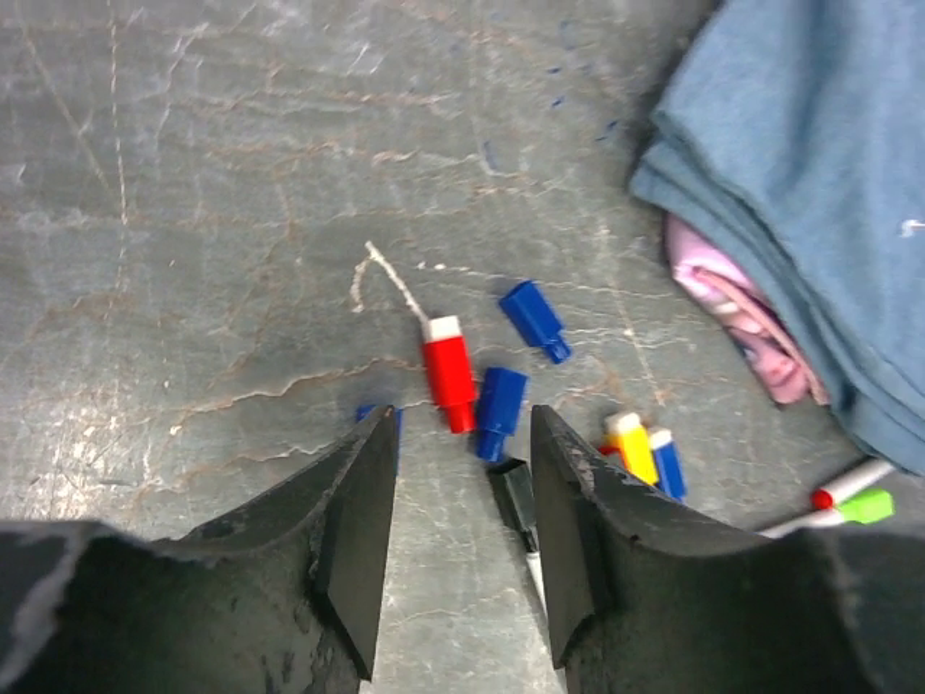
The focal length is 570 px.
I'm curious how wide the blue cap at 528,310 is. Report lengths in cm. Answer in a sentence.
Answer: For the blue cap at 528,310, the width is 1.5 cm.
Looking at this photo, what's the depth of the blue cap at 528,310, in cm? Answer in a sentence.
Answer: The range from the camera to the blue cap at 528,310 is 20.9 cm.
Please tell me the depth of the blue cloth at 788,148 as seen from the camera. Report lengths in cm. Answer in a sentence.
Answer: The blue cloth at 788,148 lies at roughly 23.4 cm from the camera.
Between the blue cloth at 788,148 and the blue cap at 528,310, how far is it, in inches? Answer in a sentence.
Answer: As the crow flies, the blue cap at 528,310 to the blue cloth at 788,148 is 5.3 in.
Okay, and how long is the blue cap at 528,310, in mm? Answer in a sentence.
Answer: The estimate for the length of the blue cap at 528,310 is 34 mm.
